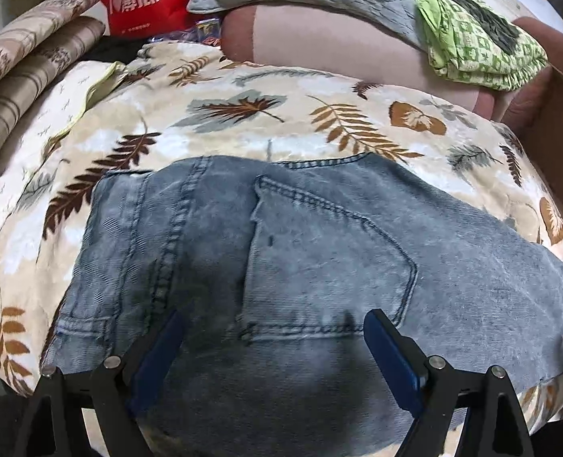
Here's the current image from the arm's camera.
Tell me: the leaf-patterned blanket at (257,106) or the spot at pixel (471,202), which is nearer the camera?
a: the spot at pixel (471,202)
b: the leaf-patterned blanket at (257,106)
a
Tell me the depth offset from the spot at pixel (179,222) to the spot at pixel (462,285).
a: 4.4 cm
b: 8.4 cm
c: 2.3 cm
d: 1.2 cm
c
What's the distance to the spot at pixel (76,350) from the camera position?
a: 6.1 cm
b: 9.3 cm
b
